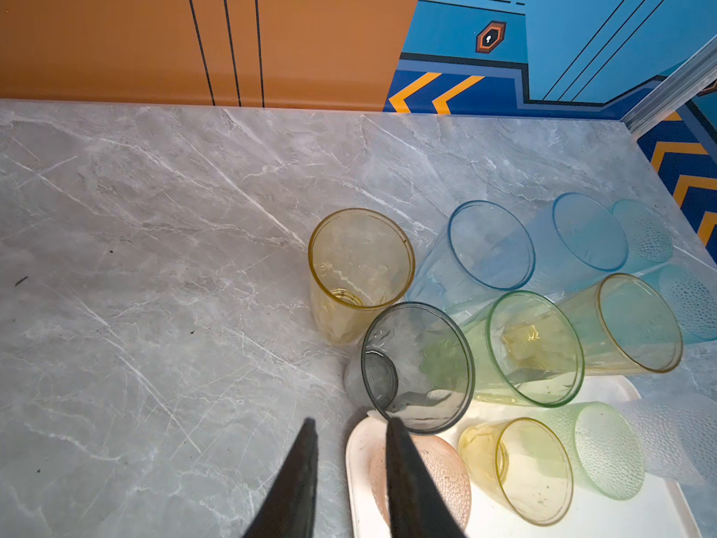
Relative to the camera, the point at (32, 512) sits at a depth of 24.1 cm.
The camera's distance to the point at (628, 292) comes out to 29.4 cm.
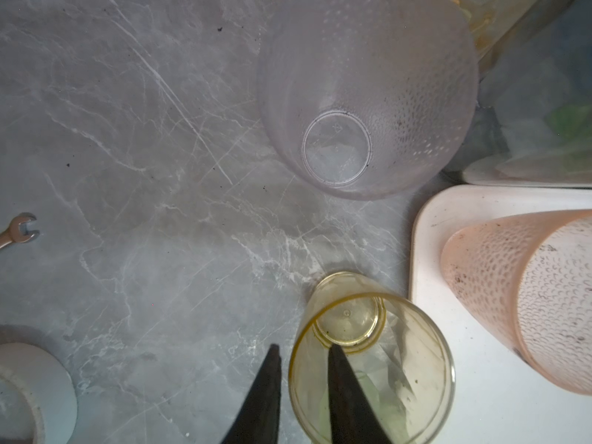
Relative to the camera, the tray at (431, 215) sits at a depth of 17.4 cm.
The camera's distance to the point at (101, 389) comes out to 20.2 cm.
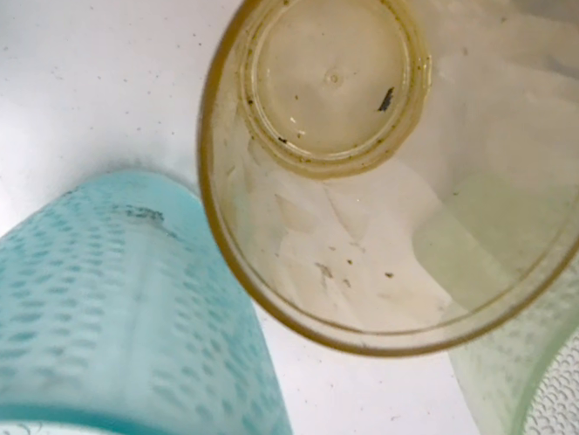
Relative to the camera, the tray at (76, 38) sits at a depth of 15.6 cm.
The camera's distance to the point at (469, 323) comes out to 11.2 cm.
